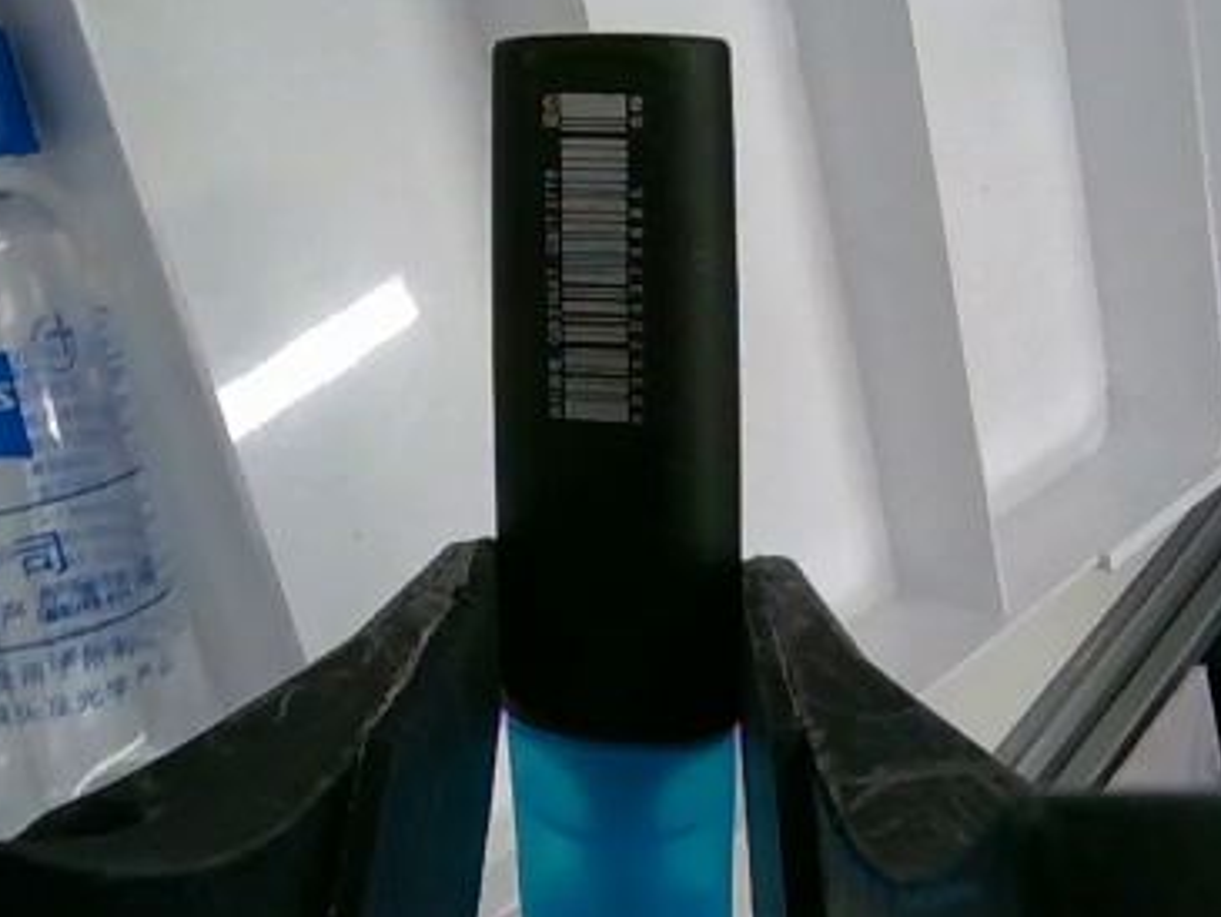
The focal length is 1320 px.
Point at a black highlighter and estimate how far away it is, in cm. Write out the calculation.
Position in the image: (613, 426)
Opposite edges: (497, 508), (742, 505)
Size in pixels = √((742 - 497)² + (508 - 505)²) = 245 px
Real size ≈ 2.6 cm
Distance from the camera = focal length · real size / size in pixels = 1320 · 2.6 / 245 = 14.0 cm
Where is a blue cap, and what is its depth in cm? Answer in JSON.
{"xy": [623, 851], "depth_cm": 14.7}
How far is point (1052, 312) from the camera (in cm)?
35.9
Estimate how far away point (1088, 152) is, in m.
0.358
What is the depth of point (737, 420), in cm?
14.1
